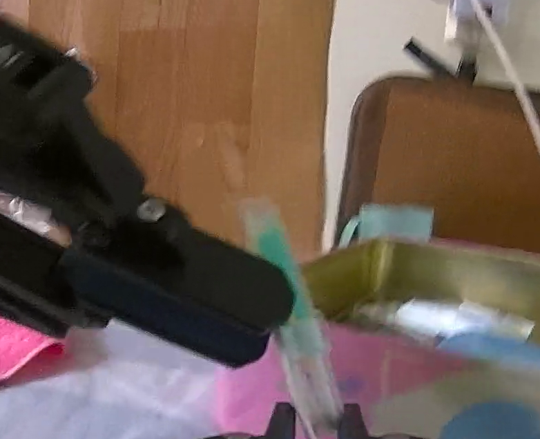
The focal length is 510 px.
real distance point (302, 198) to point (250, 85) (cm): 14.7
point (250, 85) z distance from camera (cm): 58.5
distance from camera to point (302, 198) (cm): 59.2
